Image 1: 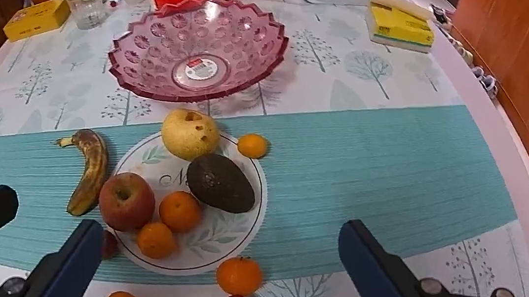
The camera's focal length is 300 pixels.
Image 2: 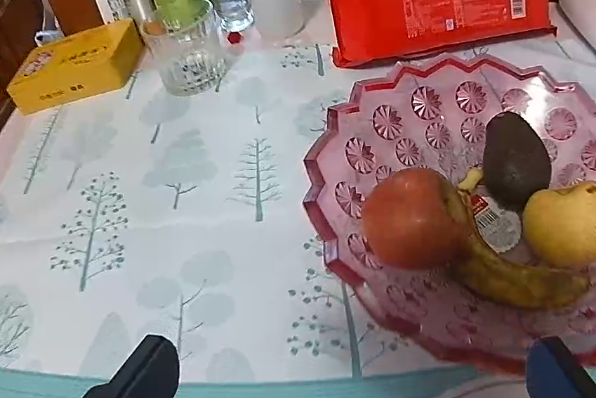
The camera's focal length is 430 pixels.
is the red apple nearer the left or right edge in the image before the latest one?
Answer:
Left.
